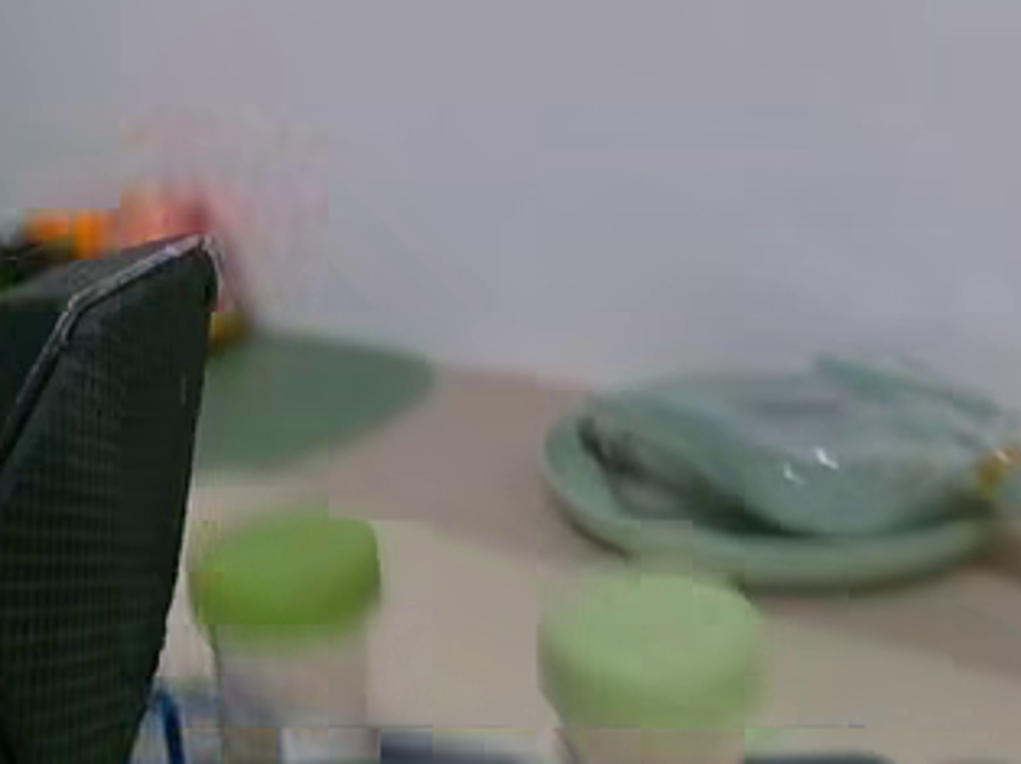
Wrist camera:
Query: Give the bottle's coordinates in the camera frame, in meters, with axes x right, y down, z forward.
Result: (-0.040, 0.056, 0.219)
